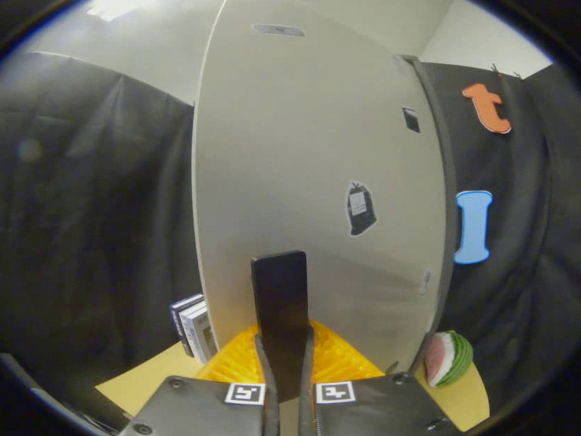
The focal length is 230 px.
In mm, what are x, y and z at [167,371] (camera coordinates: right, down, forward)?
(-253, 357, 314)

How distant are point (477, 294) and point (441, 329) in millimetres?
139

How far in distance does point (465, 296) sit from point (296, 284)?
50.6 centimetres

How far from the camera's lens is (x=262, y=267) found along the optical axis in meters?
0.12

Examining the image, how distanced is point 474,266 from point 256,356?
0.51 m

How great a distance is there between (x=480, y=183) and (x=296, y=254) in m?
0.48

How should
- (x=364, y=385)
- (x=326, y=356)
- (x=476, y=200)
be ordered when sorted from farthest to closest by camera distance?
1. (x=476, y=200)
2. (x=326, y=356)
3. (x=364, y=385)

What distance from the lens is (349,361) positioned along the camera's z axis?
86 millimetres

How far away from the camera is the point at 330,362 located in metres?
0.09

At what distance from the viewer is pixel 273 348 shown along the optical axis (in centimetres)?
11.3

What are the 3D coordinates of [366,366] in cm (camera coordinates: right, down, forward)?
(3.5, 7.7, 8.0)

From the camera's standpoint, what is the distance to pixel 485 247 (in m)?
0.35

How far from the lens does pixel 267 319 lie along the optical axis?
0.375ft

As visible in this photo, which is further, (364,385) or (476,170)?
(476,170)

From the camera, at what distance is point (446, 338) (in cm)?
29.6

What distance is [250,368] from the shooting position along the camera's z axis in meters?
0.08

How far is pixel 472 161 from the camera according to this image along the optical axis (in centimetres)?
36.9

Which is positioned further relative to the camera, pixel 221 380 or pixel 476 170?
pixel 476 170

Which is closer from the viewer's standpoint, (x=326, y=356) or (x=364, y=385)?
(x=364, y=385)

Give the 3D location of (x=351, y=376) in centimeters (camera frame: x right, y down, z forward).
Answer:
(2.6, 7.7, 7.3)

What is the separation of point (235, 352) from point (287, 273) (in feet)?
0.19

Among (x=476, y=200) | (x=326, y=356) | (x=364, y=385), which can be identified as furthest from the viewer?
(x=476, y=200)

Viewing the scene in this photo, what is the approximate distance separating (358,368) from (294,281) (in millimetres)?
64
